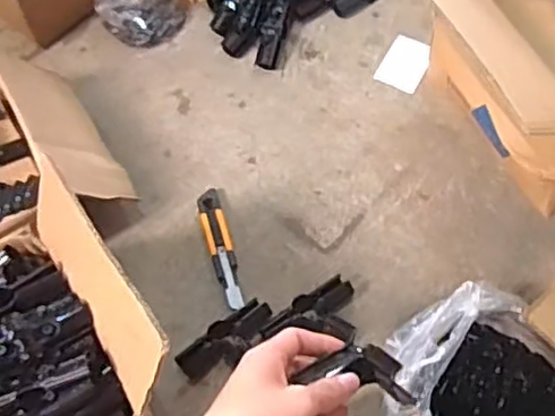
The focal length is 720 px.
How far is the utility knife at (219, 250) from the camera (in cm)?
99.7
